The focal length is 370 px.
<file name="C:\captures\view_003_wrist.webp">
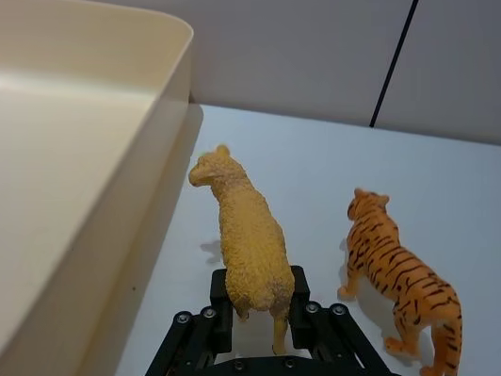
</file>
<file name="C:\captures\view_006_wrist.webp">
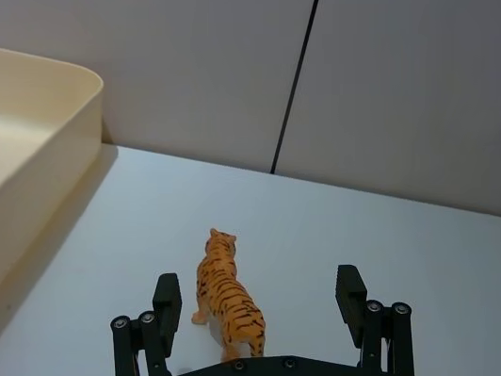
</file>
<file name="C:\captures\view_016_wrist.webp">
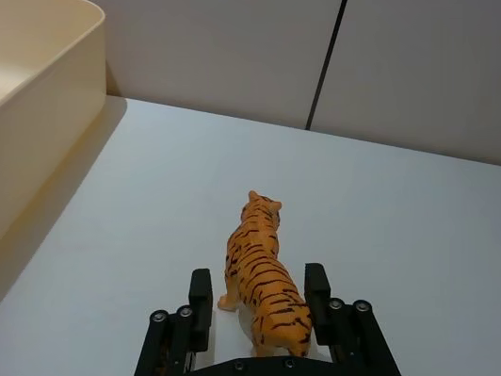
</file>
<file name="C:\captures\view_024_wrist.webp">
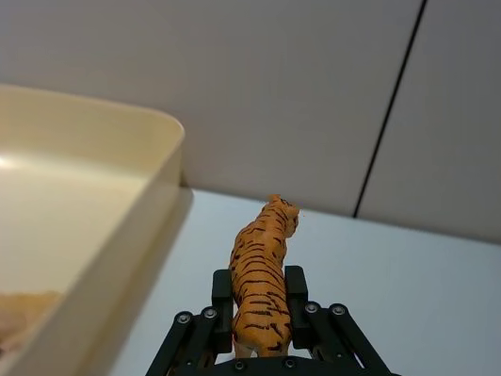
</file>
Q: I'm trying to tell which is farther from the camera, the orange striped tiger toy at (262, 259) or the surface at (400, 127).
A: surface at (400, 127)
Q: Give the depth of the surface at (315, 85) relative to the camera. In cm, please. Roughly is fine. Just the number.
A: 32
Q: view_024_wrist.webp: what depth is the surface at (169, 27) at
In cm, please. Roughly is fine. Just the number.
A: 32
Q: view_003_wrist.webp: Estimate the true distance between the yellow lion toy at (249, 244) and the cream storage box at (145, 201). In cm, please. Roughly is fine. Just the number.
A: 10
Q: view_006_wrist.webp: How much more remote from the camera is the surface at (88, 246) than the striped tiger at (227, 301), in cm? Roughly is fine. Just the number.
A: 8
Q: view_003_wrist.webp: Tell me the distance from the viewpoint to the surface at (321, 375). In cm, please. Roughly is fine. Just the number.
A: 11
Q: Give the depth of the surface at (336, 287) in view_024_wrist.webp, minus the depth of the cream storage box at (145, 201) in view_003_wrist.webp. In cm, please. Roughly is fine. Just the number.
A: 8
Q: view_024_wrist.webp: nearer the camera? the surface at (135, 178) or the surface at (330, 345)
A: surface at (330, 345)
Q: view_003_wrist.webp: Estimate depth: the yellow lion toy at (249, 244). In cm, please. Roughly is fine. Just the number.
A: 16
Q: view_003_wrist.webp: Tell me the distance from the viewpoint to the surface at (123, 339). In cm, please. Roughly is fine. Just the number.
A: 19
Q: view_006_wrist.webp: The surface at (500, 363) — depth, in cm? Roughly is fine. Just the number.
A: 27
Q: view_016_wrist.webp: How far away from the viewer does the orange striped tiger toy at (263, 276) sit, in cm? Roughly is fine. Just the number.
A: 15
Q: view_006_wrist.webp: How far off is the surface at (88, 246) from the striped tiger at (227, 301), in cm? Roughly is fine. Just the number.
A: 14
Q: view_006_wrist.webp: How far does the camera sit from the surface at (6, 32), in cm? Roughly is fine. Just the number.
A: 35
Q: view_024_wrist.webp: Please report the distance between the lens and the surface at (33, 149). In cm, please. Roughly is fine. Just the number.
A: 39
